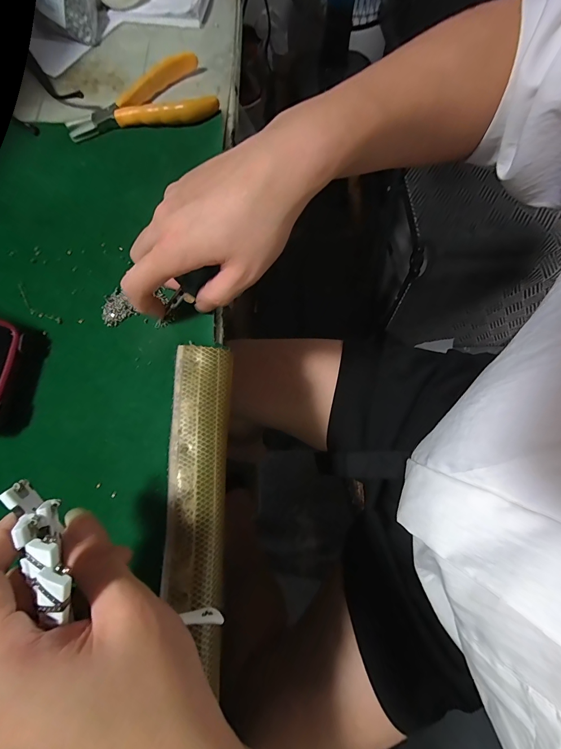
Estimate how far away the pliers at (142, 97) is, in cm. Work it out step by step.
Edge pixels: (66, 125), (198, 66)
Physical span parallel to the image plane ≈ 14.1 cm
Span in pixels = √((198 − 66)² + (125 − 66)²) = 145 px
Focal length ≈ 330 px
Depth = focal length × physical span / span in pixels = 330 × 14.1 / 145 = 32.1 cm
